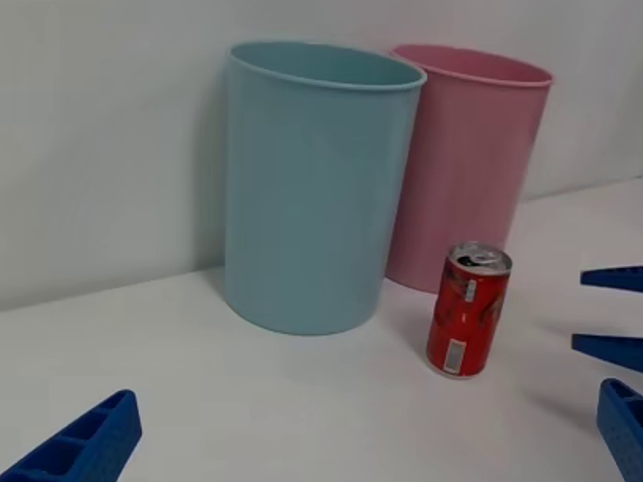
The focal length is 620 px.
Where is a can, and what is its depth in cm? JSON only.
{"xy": [467, 311], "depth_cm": 47.3}
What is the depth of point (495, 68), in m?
0.659
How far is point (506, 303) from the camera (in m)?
0.618
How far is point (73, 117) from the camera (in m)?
0.486
